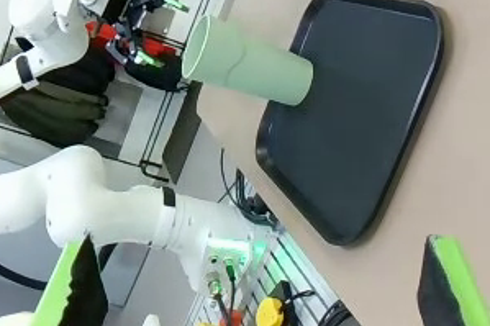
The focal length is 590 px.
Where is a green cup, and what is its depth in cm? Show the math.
Position in the image: (225, 56)
Edge pixels: (188, 44), (311, 85)
Size in pixels = sqrt((311 - 188)^2 + (85 - 44)^2) = 130 px
Real size ≈ 17.1 cm
Depth = focal length * real size / size in pixels = 590 * 17.1 / 130 = 77.6 cm
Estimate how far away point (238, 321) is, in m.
1.03
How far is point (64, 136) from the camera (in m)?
4.13
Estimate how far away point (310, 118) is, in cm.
75.2
